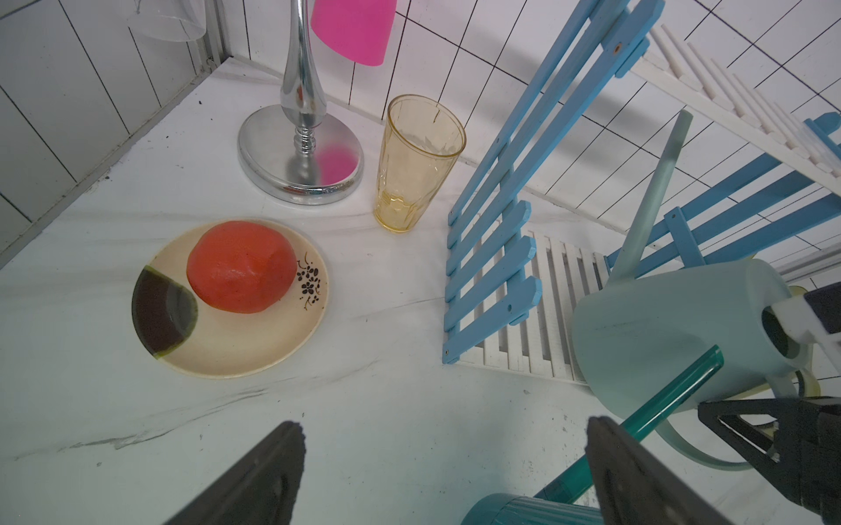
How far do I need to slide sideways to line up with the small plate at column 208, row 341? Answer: Left by 194 millimeters.
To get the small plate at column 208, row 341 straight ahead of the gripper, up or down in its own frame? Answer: Down.
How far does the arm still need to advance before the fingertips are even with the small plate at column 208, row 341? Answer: 136 millimeters.
